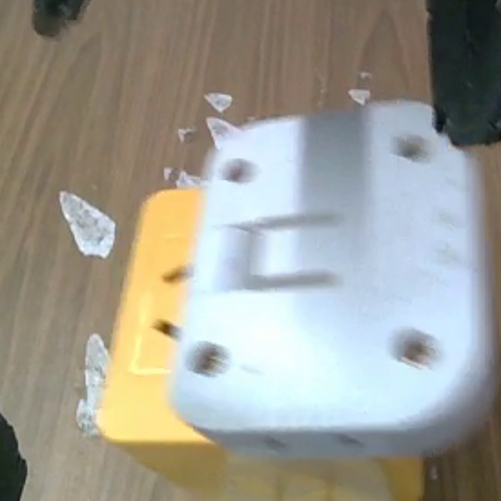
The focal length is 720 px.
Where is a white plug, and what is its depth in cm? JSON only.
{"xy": [339, 339], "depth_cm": 11.7}
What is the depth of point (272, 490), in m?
0.158
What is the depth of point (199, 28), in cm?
32.4
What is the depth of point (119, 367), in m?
0.142
